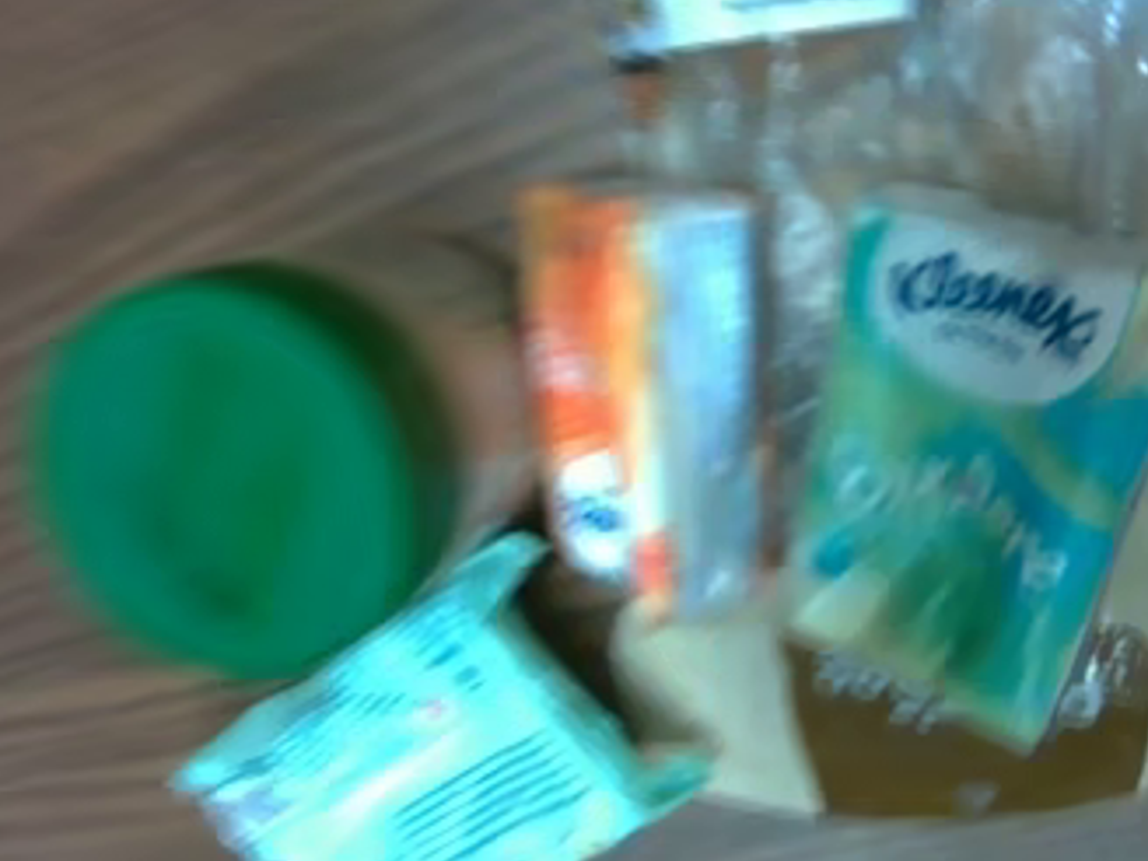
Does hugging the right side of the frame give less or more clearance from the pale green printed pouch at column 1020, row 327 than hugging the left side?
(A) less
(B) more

(A) less

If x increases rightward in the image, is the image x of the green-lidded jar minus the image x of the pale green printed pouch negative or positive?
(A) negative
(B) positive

(A) negative

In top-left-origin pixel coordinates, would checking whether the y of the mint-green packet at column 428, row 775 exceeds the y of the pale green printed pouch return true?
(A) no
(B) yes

(B) yes

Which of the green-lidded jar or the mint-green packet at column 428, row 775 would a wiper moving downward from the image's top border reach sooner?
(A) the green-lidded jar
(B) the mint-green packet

(A) the green-lidded jar

